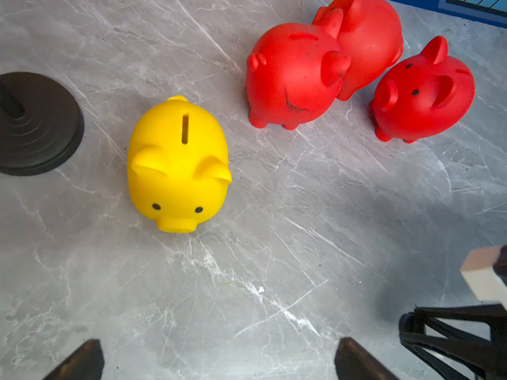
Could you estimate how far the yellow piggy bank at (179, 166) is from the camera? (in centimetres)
19.5cm.
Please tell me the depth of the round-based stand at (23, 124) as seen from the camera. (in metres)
0.255m.
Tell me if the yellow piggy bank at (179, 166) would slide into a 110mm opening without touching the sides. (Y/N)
Y.
